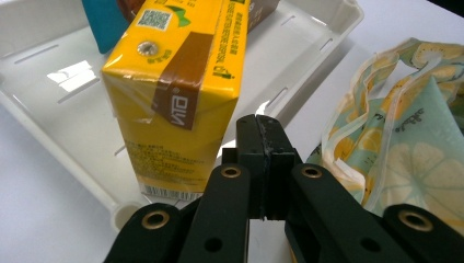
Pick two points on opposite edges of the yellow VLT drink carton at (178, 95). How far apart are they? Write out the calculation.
Real size ≈ 4.0 cm
Opposite edges: (105, 86), (236, 102)
Size in pixels = √((236 − 105)² + (102 − 86)²) = 132 px
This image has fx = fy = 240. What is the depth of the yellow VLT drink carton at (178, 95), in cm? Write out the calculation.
Distance from the camera = focal length × real size ÷ size in pixels = 240 × 4.0 ÷ 132 = 7.3 cm
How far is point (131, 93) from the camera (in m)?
0.07
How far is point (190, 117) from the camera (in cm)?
8.0
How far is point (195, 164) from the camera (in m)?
0.10
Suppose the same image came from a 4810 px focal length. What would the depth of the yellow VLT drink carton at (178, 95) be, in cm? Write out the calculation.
Distance from the camera = focal length × real size ÷ size in pixels = 4810 × 4.0 ÷ 132 = 145.8 cm
